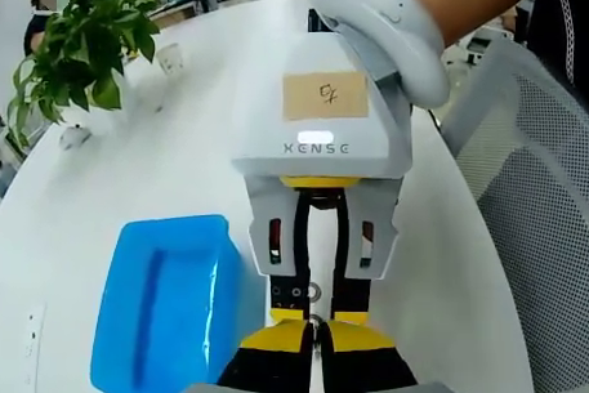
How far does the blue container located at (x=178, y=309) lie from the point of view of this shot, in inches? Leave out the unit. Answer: 9
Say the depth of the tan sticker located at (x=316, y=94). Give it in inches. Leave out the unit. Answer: 3
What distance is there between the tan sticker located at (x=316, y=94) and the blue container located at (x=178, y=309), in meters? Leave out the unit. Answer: 0.24
